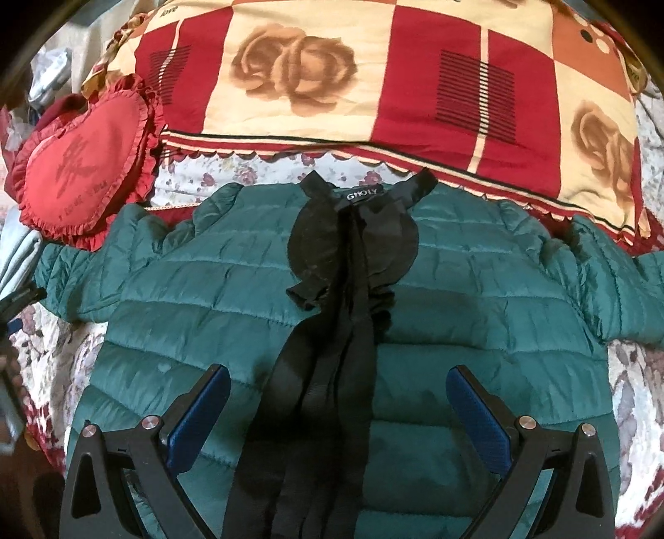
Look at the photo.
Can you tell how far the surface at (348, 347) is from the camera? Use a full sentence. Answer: The estimated depth of the surface at (348, 347) from the camera is 0.14 meters.
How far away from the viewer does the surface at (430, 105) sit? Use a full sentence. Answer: By my estimate, the surface at (430, 105) is 0.25 meters from the camera.
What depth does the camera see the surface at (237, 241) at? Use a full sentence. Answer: Along the camera's viewing axis, the surface at (237, 241) is 0.23 meters out.
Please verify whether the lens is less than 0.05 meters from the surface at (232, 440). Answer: no
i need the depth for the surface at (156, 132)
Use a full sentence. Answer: Looking through the camera, the surface at (156, 132) is about 0.33 meters away.
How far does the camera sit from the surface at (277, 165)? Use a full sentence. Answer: The image puts the surface at (277, 165) at a depth of 0.32 meters.
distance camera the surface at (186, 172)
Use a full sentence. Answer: Relative to the camera, the surface at (186, 172) sits at a depth of 0.35 meters.
